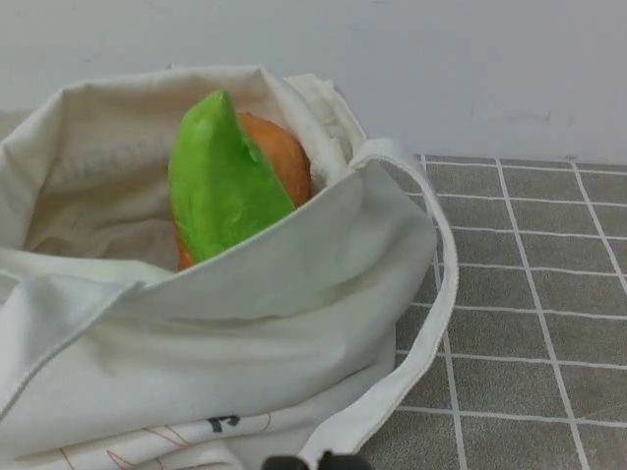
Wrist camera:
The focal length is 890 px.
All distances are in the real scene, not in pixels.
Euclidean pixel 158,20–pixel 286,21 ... 8 cm
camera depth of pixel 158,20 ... 55 cm
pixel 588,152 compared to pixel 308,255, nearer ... Pixel 308,255
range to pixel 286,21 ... 55 cm
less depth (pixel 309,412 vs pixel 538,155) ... Pixel 309,412
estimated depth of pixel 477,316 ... 44 cm
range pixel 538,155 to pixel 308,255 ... 33 cm
